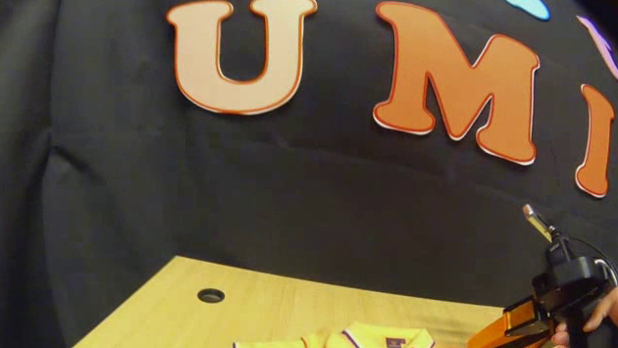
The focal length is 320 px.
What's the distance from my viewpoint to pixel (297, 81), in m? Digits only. 0.601
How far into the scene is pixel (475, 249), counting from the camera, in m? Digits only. 0.638
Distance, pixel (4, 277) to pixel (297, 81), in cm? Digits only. 75.9
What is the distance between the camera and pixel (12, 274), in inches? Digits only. 15.5
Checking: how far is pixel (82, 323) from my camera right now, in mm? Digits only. 533
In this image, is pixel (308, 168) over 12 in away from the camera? yes
